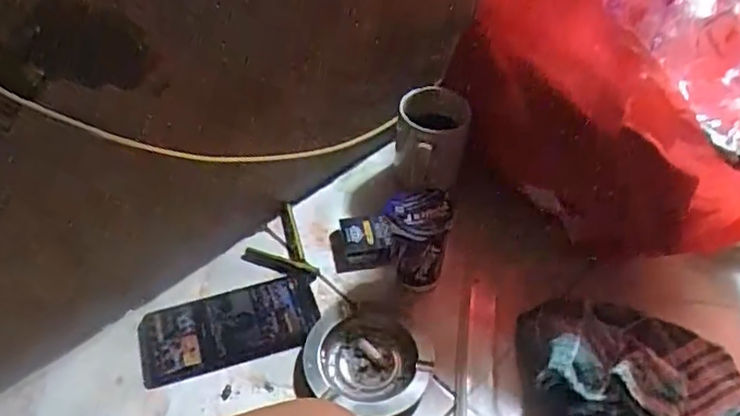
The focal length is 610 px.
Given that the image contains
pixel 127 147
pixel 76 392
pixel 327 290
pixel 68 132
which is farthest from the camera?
pixel 327 290

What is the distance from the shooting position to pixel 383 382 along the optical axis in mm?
560

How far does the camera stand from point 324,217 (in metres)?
0.693

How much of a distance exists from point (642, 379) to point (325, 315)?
0.954ft

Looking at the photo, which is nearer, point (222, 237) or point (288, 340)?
point (288, 340)

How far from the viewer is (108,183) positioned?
0.497 m

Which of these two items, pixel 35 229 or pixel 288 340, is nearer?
pixel 35 229

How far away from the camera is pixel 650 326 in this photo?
58.7 centimetres

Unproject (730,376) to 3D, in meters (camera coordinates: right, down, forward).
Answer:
(0.331, 0.154, 0.560)

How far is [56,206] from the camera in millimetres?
479

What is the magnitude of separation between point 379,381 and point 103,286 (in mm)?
272

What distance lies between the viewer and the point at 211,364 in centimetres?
56.6

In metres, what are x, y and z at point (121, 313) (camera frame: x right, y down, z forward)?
(-0.243, 0.103, 0.596)

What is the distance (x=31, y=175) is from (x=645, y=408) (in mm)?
517

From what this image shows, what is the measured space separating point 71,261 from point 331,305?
0.798ft

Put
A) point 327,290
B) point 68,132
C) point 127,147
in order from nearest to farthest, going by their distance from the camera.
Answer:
1. point 68,132
2. point 127,147
3. point 327,290

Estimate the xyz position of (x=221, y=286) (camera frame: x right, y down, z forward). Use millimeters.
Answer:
(-152, 81, 626)

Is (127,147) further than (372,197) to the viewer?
No

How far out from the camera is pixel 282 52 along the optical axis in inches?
16.87

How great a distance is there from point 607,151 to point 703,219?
154mm

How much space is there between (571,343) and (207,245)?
1.235 ft

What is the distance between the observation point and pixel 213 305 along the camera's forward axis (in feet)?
1.994

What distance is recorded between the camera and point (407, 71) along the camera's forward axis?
1.959 feet
